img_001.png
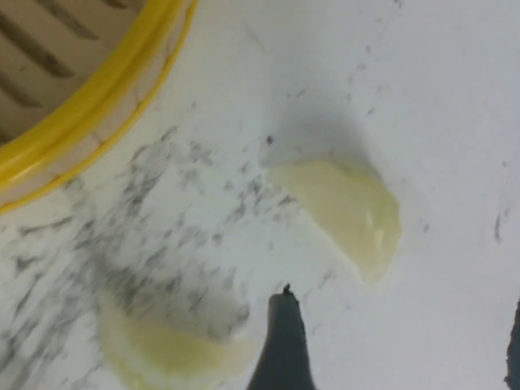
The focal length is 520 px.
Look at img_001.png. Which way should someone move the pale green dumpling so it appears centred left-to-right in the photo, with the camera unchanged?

left

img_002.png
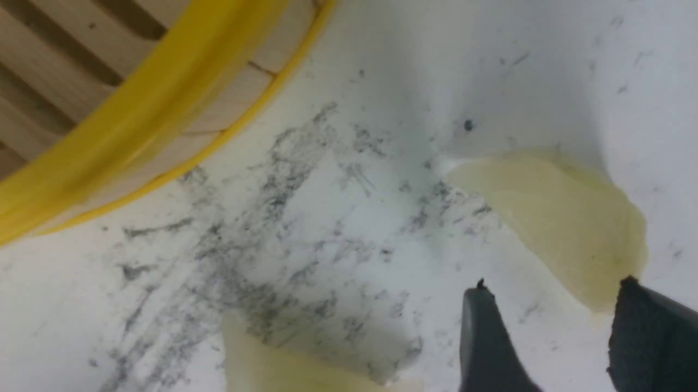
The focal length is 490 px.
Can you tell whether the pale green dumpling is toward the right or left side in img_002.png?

right

